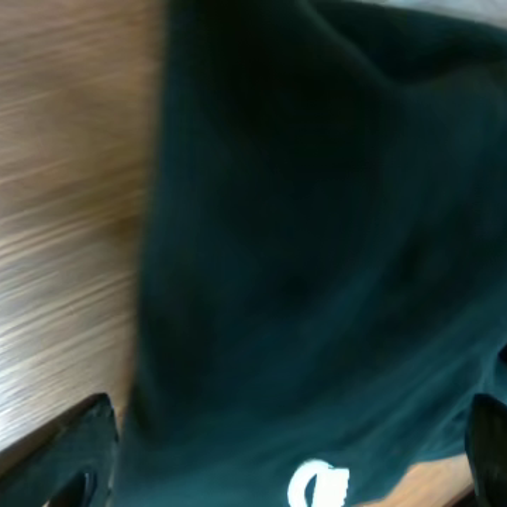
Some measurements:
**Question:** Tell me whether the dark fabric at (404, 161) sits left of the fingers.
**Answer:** no

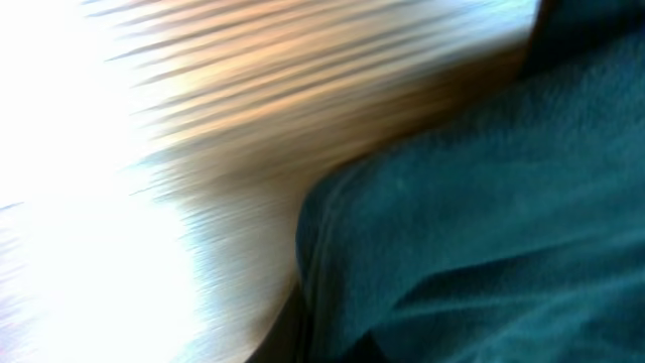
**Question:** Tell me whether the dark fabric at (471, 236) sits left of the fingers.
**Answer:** no

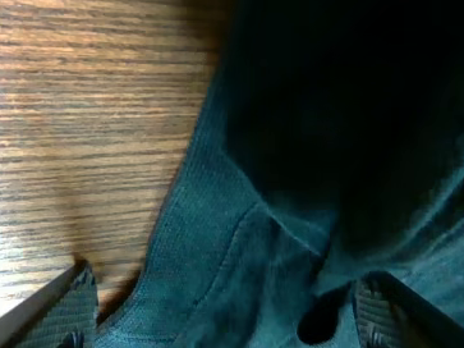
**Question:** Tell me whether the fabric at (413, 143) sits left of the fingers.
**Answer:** no

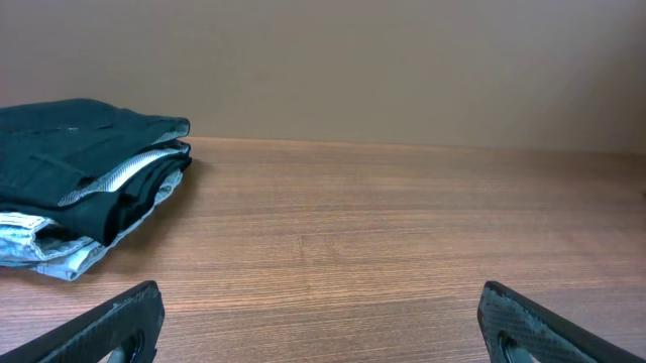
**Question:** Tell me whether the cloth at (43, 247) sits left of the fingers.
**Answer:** yes

